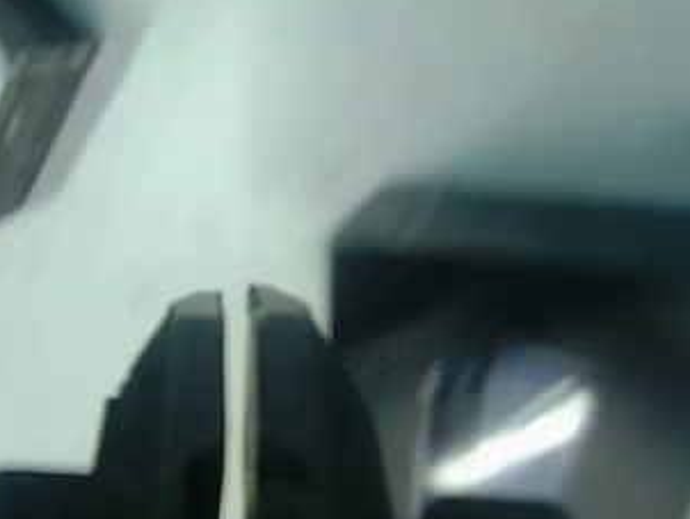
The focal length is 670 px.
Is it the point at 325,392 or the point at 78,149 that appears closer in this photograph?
the point at 325,392

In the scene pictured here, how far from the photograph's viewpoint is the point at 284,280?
0.13 meters

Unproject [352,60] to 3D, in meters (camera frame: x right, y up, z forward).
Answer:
(0.001, 0.031, 0.115)

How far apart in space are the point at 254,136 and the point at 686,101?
6.5 cm

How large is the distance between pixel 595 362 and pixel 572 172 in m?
0.03

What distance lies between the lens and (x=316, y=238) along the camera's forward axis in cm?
12.9

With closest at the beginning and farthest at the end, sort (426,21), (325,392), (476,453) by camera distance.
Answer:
(325,392) → (426,21) → (476,453)

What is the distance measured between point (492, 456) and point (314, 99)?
0.07 metres

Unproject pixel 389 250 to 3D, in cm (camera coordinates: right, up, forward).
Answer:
(0.8, 0.1, 12.4)

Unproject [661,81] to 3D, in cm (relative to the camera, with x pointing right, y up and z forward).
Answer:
(4.1, 2.3, 10.3)

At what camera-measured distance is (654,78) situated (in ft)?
0.34

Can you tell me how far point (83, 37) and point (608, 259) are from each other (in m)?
0.10

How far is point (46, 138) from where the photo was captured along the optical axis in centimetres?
13.8

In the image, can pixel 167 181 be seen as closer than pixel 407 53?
No

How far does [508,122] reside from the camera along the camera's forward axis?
111 mm

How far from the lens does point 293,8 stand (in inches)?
4.53

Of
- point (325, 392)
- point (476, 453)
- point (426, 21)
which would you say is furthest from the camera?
point (476, 453)

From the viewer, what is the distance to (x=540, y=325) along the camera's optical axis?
120mm

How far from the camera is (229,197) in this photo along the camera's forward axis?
0.13 metres

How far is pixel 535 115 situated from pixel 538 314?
32 mm

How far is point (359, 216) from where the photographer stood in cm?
12.4

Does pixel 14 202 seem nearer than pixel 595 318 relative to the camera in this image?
No
